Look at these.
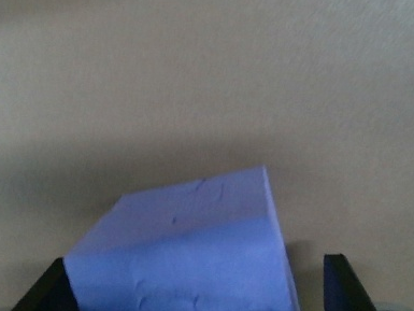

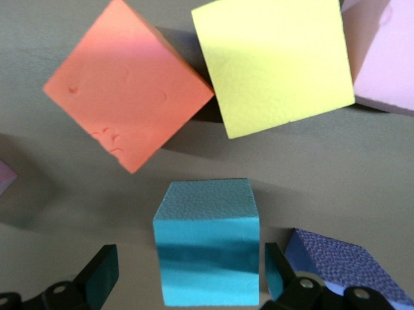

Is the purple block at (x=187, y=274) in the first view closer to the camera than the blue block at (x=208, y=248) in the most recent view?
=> Yes.
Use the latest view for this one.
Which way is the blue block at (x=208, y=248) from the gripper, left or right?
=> Right.
